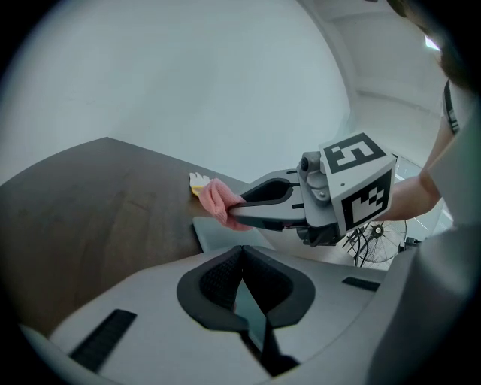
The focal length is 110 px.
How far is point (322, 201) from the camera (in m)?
0.103
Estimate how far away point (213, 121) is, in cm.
53.6
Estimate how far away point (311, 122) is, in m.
0.904
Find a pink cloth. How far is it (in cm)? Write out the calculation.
Position in the image: (216, 197)
Edges: (217, 218), (238, 195)
Size in the image = √((238 - 217)² + (218 - 195)²) = 31 px
True size ≈ 4.3 cm
Depth = focal length · true size / size in the image = 110 · 4.3 / 31 = 15.3 cm
